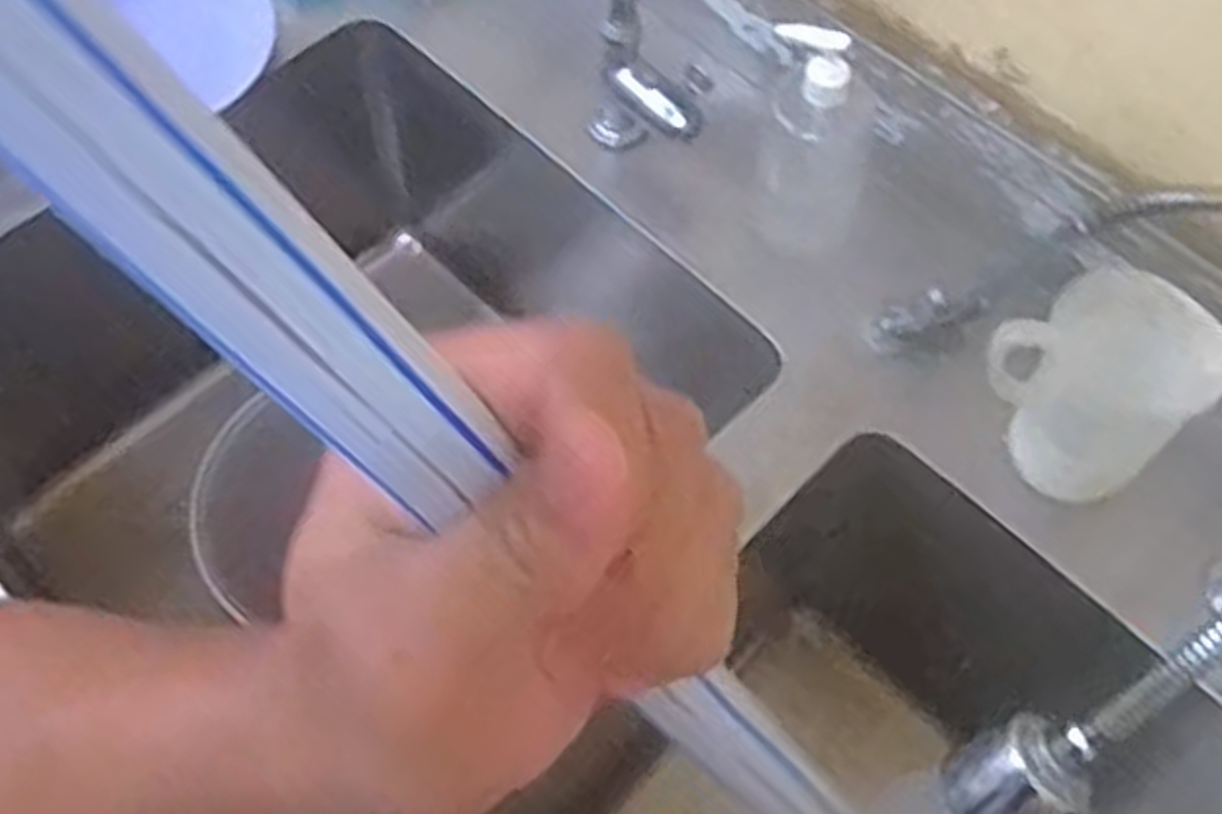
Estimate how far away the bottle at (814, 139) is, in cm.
80.2
